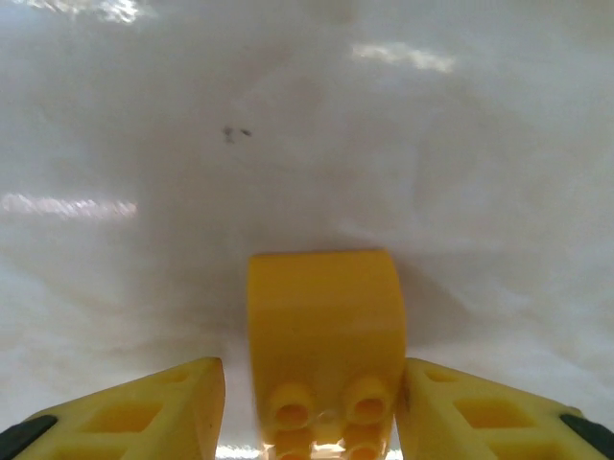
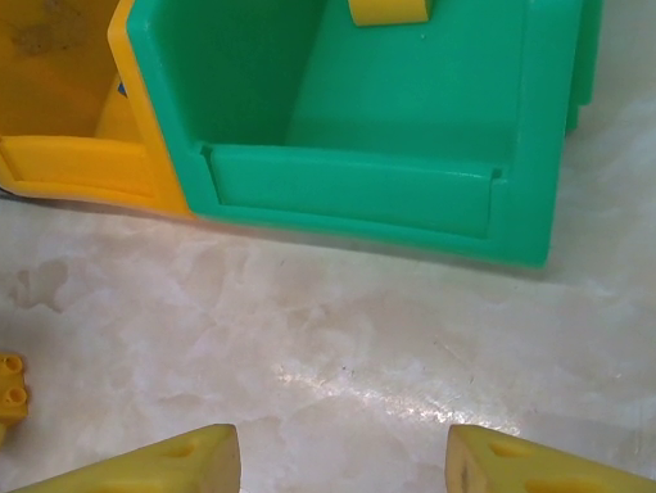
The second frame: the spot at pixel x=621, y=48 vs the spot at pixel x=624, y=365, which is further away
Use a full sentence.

From the camera's viewpoint, the farther of the spot at pixel x=621, y=48 and the spot at pixel x=624, y=365 is the spot at pixel x=621, y=48.

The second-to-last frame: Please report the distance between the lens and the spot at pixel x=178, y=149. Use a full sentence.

The distance from the camera to the spot at pixel x=178, y=149 is 7.1 centimeters.

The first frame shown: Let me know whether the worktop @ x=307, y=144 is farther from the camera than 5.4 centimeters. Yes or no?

yes

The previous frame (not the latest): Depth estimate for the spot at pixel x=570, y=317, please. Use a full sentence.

The spot at pixel x=570, y=317 lies at roughly 10.1 centimeters from the camera.

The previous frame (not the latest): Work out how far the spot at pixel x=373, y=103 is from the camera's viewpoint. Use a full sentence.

The spot at pixel x=373, y=103 appears at a camera distance of 7.1 centimeters.

